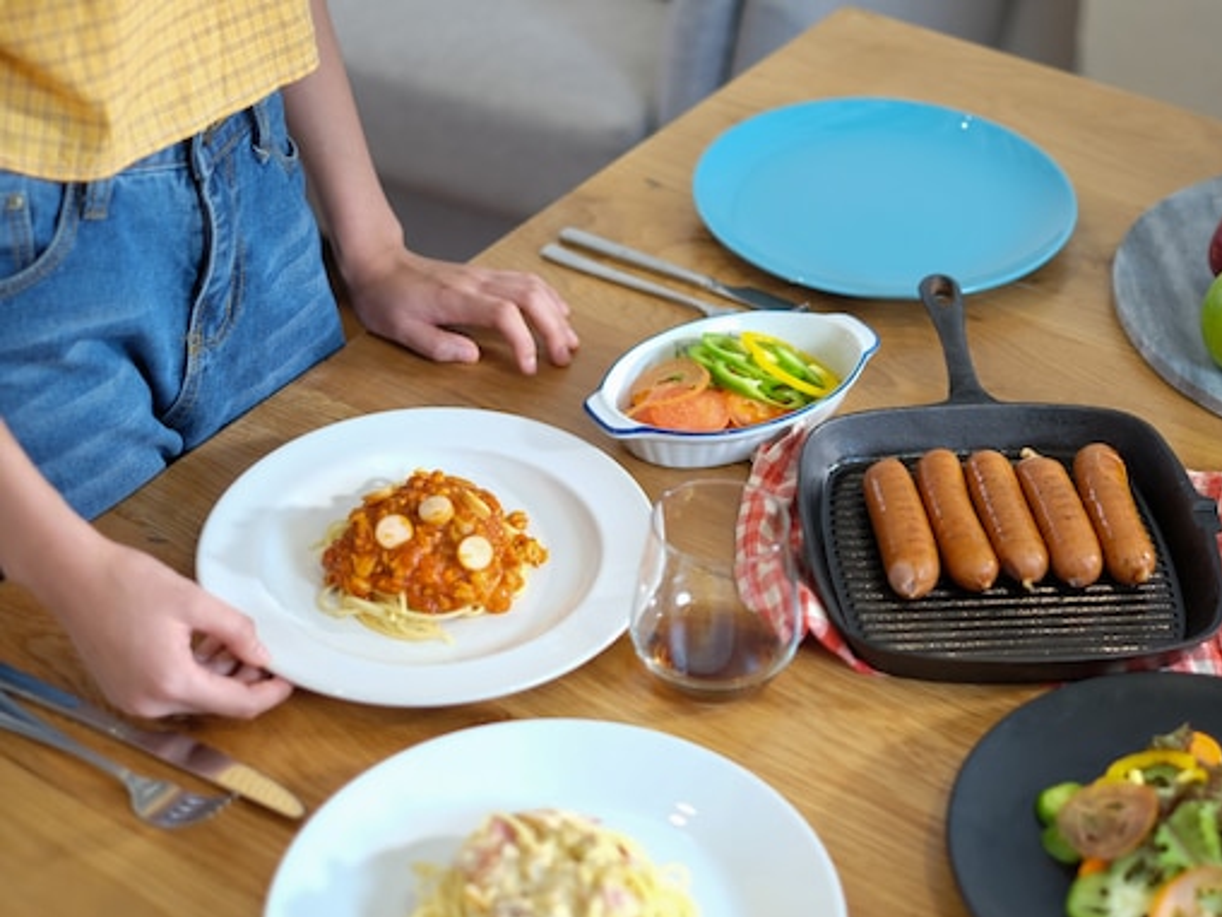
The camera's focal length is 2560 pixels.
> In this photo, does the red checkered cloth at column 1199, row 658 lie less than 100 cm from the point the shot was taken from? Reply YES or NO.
NO
